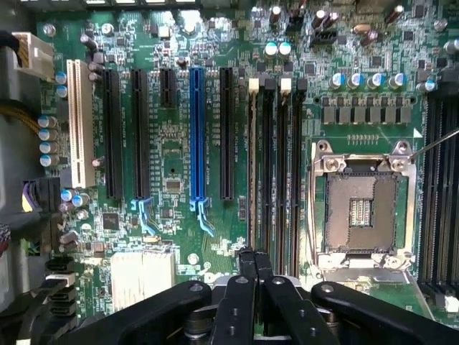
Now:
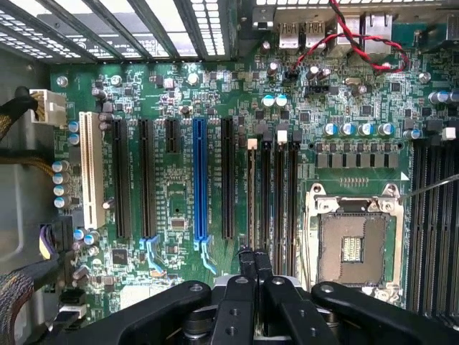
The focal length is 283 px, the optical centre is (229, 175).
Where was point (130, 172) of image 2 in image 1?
[123, 128]
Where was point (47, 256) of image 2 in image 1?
[28, 210]
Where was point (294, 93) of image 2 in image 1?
[298, 43]
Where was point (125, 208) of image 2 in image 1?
[117, 166]
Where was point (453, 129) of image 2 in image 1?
out of view
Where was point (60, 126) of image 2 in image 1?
[47, 79]
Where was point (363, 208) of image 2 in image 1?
[372, 168]
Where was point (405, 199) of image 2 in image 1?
[418, 157]
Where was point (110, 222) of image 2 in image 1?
[101, 183]
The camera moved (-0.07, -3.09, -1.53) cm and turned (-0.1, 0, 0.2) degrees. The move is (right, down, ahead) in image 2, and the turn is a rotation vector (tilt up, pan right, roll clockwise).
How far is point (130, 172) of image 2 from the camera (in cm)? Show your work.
Same point in image 1: (123, 128)
Lens distortion: small
With the camera's turn undone = (123, 128) rotated by (0.1, 0, -0.2) degrees = (123, 128)
Disparity in y = 128 - 172 = -44 px
Pixels from centre = 128 - 175 = -47 px
Depth = (focal length * move down - pixels from centre * move ahead) / disparity = (283 * (-3.09) - (-47) * (-1.53)) / (-44) = (-874.47 - 71.91) / (-44) = -946.38 / (-44) = 21.5 cm
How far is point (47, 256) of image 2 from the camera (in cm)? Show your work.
Same point in image 1: (28, 210)
Lens distortion: small
With the camera's turn undone = (28, 210) rotated by (0.1, 0, -0.2) degrees = (28, 210)
Disparity in y = 210 - 256 = -46 px
Pixels from centre = 210 - 175 = 35 px
Depth = (focal length * move down - pixels from centre * move ahead) / disparity = (283 * (-3.09) - 35 * (-1.53)) / (-46) = (-874.47 - (-53.55)) / (-46) = -820.92 / (-46) = 17.8 cm
